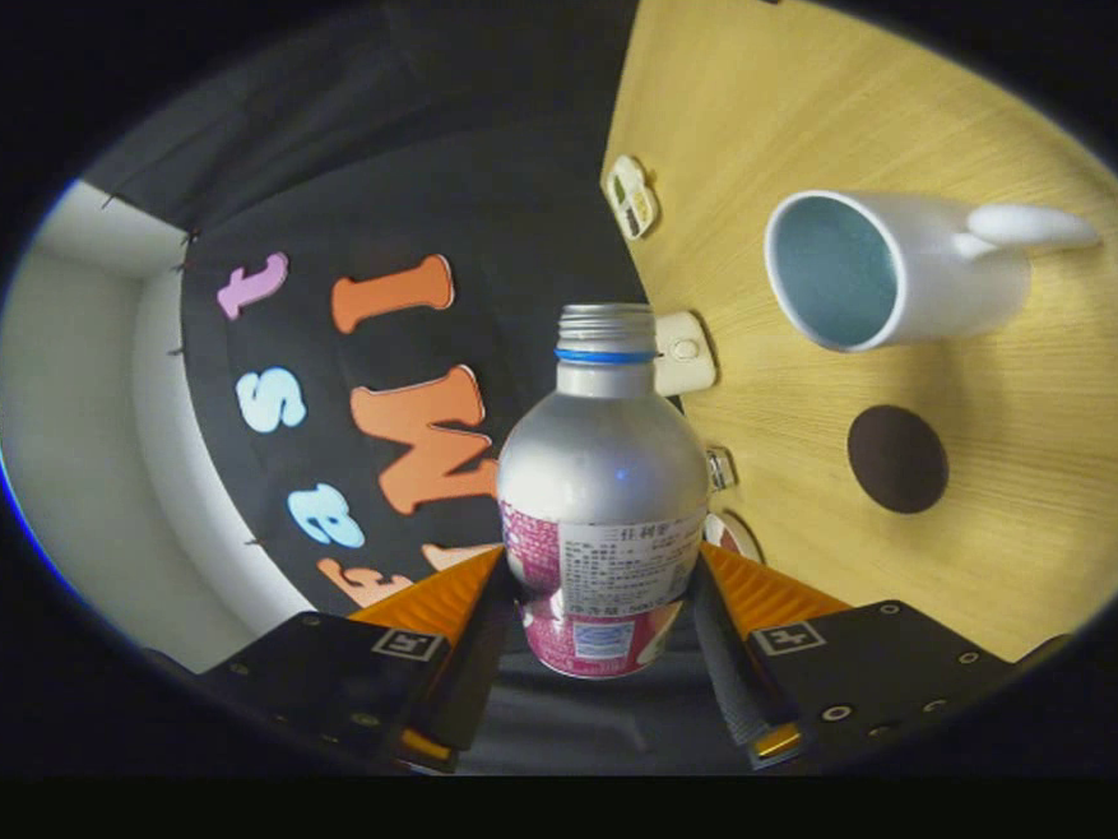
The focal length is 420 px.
[request] Compared to 5 inches, is the bottle at <603, 490> wider? Answer yes or no.
[reply] no
[request] How far into the scene is the bottle at <603, 490>, counting from the camera in inches?
[reply] about 3.9 inches
[request] Say how far the bottle at <603, 490> is from the small square black-and-white marker tag at <788, 636>. (Unit: inches)
[reply] about 2.4 inches
